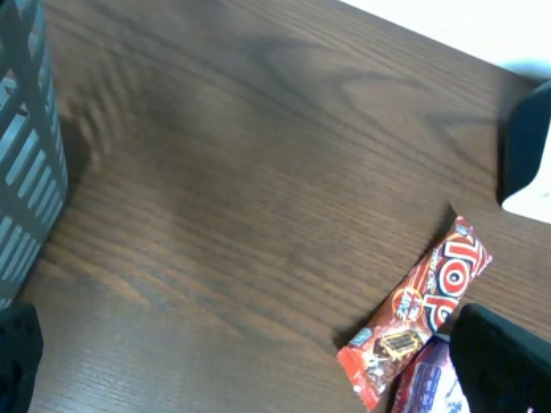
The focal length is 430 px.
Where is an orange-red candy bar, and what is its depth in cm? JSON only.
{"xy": [376, 355], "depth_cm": 32.6}
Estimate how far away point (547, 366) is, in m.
0.067
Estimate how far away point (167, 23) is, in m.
0.399
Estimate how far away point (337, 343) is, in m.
0.346
